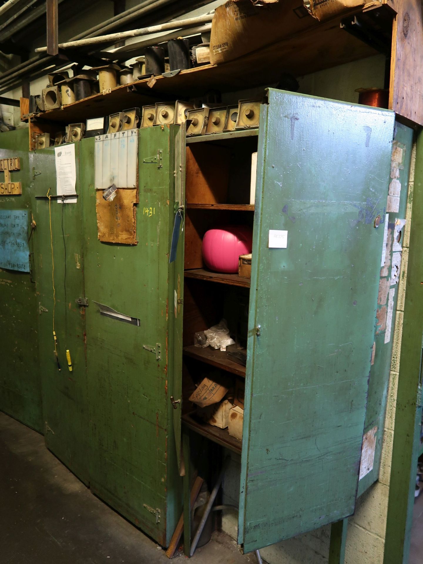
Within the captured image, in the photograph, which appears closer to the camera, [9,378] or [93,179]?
[93,179]

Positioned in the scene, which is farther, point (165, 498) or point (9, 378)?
point (9, 378)

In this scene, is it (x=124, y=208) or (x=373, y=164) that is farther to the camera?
(x=124, y=208)

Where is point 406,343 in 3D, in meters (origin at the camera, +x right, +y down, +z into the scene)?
(0.84, 0.27, 1.86)

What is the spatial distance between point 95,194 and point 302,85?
3.83ft

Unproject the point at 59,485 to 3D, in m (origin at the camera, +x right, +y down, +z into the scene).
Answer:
(-0.97, 1.29, 2.74)

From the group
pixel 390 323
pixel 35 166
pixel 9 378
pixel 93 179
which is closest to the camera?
pixel 390 323

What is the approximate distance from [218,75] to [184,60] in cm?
19

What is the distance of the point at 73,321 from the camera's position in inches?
103

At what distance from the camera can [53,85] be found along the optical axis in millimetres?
2781

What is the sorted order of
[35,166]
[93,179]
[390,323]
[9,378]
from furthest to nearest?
[9,378] > [35,166] > [93,179] > [390,323]

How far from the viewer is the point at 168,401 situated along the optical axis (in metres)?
2.08

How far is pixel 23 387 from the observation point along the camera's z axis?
135 inches

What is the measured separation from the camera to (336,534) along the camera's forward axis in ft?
6.00

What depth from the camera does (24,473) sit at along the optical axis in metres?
2.83

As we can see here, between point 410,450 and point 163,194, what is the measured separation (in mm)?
1556

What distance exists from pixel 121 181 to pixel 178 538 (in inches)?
72.7

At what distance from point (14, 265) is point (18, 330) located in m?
0.52

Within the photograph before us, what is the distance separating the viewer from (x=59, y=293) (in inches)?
107

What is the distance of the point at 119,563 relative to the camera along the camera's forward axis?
7.07 ft

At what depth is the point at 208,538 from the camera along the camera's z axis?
7.76 feet

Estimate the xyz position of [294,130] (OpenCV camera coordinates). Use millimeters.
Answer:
(273, -497, 1409)

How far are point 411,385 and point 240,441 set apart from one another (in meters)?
0.78
